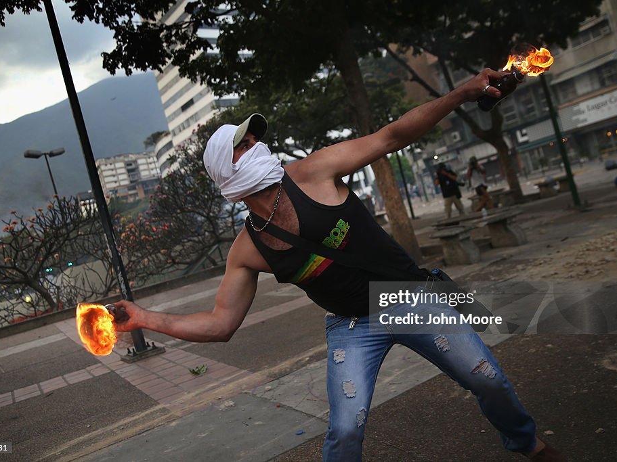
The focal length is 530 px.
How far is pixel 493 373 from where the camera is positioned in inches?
91.3

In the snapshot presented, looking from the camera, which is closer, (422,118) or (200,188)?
(422,118)

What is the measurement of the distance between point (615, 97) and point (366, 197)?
20659 millimetres

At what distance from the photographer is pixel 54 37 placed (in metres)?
7.41

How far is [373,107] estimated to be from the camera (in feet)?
74.7

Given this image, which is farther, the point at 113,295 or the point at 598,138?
the point at 598,138

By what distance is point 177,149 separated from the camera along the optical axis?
2166cm

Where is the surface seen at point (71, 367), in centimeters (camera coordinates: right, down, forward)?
(-354, 204, 788)

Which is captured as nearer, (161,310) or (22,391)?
(22,391)

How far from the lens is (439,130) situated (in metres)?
29.0

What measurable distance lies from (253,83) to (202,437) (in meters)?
8.57

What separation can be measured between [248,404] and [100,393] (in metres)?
2.42

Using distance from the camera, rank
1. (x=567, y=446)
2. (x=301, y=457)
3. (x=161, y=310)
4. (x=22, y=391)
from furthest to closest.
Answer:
(x=161, y=310) → (x=22, y=391) → (x=301, y=457) → (x=567, y=446)

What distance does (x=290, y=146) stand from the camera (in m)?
23.4

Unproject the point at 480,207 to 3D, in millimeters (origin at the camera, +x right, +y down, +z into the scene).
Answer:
(4924, -680, 15263)

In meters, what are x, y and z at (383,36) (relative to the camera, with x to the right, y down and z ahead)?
(1.97, -5.09, 13.91)

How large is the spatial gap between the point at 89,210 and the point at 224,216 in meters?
4.65

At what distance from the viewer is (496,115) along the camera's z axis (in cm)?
1807

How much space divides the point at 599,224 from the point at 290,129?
15.0 m

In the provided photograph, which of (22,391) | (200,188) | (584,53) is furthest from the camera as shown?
(584,53)

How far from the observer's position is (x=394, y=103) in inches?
970

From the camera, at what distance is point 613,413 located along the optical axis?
123 inches

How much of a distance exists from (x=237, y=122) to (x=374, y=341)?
19.7 m
